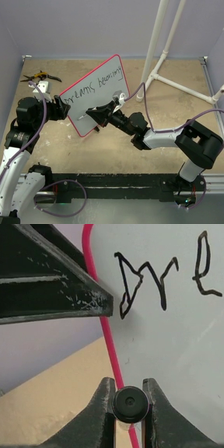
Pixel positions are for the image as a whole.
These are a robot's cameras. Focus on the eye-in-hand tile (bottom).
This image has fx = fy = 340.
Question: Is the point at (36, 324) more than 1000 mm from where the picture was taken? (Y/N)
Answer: N.

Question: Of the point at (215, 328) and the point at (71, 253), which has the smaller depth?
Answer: point at (215, 328)

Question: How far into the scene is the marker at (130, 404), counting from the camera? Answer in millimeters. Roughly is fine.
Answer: 107

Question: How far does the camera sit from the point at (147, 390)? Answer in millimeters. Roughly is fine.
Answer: 127

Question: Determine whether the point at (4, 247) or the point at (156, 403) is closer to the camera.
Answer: point at (156, 403)

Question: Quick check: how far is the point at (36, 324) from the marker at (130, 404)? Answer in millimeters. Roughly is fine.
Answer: 557

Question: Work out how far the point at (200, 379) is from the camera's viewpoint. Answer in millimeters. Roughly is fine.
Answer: 218

